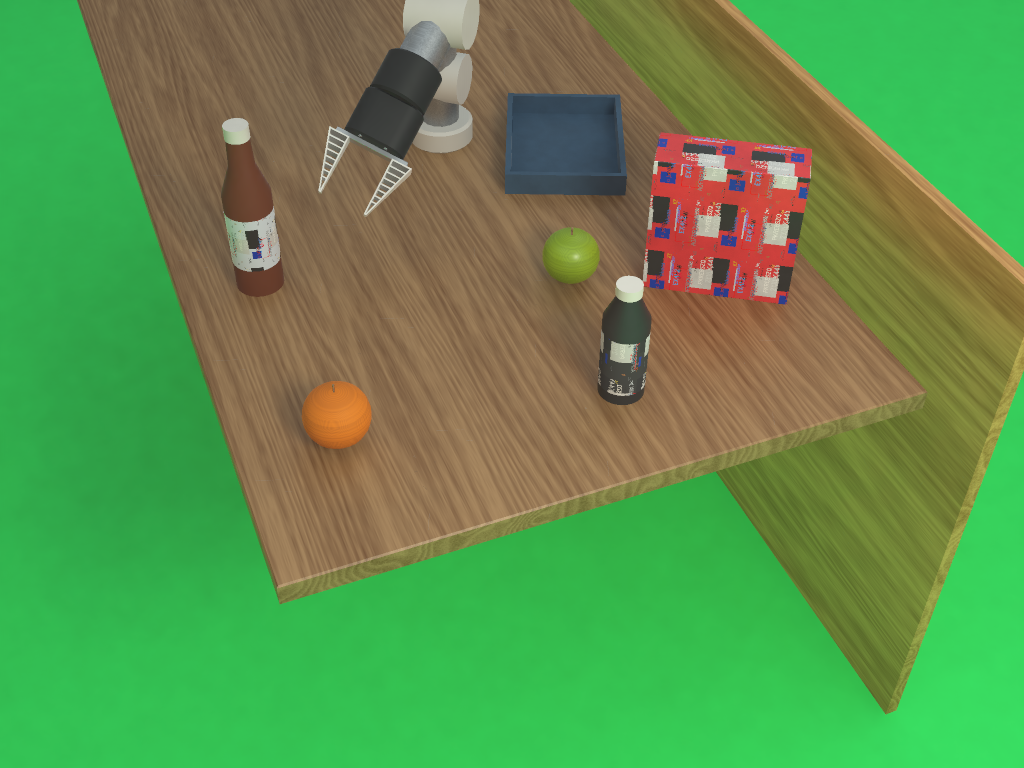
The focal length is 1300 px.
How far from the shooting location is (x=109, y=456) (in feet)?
7.99

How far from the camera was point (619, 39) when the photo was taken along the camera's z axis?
2.33 metres

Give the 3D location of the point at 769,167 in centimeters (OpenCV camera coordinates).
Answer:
(30.0, -25.2, 151.7)

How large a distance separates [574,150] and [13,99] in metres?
2.05

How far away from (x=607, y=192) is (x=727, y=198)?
28.8cm

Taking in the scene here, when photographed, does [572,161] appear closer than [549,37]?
Yes

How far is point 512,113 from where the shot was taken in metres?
1.90

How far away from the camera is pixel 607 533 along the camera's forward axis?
2.31 m

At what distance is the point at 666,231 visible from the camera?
159.0 cm

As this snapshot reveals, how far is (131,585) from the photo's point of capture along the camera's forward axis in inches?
87.27

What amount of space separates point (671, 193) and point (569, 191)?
0.27 m

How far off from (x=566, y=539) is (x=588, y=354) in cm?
79.8

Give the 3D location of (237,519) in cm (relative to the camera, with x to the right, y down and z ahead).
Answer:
(-49.0, 24.2, 232.5)

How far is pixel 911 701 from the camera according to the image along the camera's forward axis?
2059 mm

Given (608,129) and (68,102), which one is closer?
(608,129)

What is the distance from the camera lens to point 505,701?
2055 millimetres

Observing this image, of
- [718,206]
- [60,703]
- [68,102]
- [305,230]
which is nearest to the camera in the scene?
[718,206]
